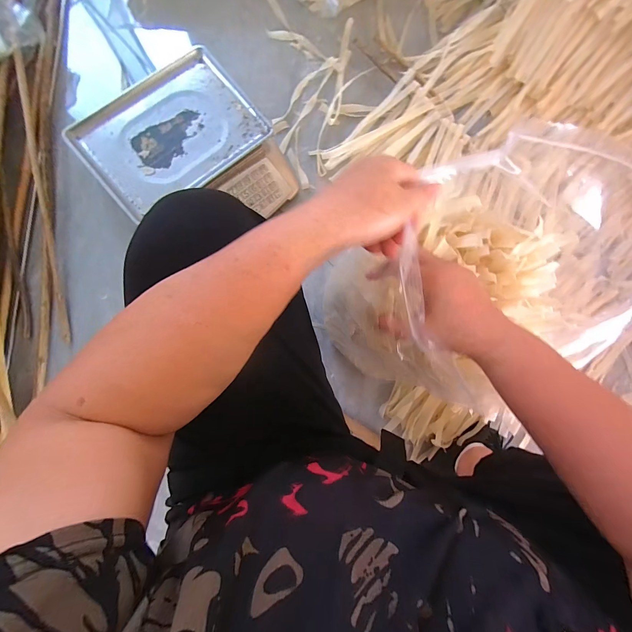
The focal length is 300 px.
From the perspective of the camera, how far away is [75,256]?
677 mm

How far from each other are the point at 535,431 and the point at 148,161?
0.747 m

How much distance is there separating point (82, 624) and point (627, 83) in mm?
1262

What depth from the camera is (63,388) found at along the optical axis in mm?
189

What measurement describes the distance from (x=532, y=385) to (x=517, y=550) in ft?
0.390

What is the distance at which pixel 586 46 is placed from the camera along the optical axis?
0.744 meters

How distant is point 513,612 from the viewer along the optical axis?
0.161 metres

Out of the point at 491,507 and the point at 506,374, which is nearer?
the point at 506,374

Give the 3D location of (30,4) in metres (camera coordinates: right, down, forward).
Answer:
(-0.618, -0.676, 0.656)

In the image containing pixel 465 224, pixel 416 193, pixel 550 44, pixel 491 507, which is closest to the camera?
pixel 416 193

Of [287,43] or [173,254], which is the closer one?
[173,254]

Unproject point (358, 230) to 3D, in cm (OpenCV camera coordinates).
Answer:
(2.9, -5.9, 20.9)

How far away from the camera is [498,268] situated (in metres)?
0.433

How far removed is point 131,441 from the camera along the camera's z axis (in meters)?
0.193

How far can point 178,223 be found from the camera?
0.933ft

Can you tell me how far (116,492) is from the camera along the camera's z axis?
0.169 metres

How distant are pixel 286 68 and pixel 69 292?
2.439 ft

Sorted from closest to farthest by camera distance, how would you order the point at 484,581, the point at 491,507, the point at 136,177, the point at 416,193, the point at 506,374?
the point at 484,581, the point at 416,193, the point at 506,374, the point at 491,507, the point at 136,177

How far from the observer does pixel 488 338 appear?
0.267 m

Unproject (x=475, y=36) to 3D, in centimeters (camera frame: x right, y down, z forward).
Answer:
(40.9, -71.4, 77.4)

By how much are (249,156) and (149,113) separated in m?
0.210

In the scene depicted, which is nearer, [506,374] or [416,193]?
[416,193]

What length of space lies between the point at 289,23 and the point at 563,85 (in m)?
0.712
